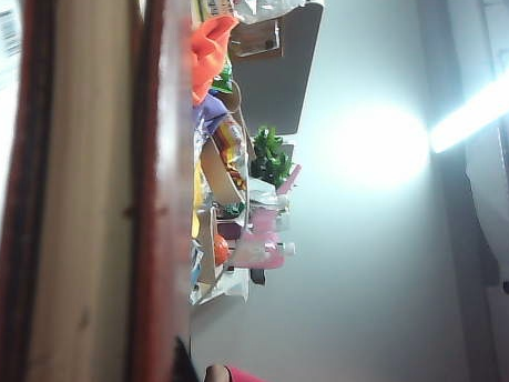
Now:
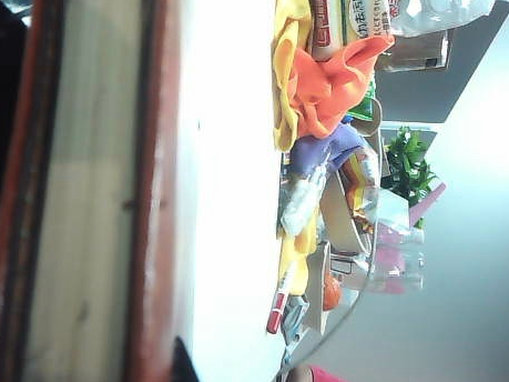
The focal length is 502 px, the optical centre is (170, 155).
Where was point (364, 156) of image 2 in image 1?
[230, 123]
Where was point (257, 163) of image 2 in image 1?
hidden
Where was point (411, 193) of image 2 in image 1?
[276, 180]
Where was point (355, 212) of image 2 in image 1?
[229, 165]
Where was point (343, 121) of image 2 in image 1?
[210, 92]
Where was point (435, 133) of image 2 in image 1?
[292, 145]
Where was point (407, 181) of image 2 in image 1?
[271, 169]
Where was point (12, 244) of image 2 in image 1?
on the gripper
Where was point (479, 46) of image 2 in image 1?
[308, 48]
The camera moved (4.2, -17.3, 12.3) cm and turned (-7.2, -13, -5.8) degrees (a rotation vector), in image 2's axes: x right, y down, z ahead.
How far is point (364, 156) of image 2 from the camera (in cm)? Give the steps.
Match in image 1: (230, 123)
Lens distortion: small
Without the rotation = (230, 123) rotated by (7.2, 13, 5.8) degrees = (359, 68)
Disparity in y = 68 - 156 = -88 px
Pixels from centre = 68 - 155 = -87 px
Depth = (focal length × move down - pixels from centre × move ahead) / disparity = (502 × (-17.3) - (-87) × 12.3) / (-88) = (-8684.6 - (-1070.1)) / (-88) = -7614.5 / (-88) = 86.5 cm
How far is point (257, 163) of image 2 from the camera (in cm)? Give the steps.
Match in image 1: hidden, so can't triangulate
Estimated depth ≈ 62.2 cm
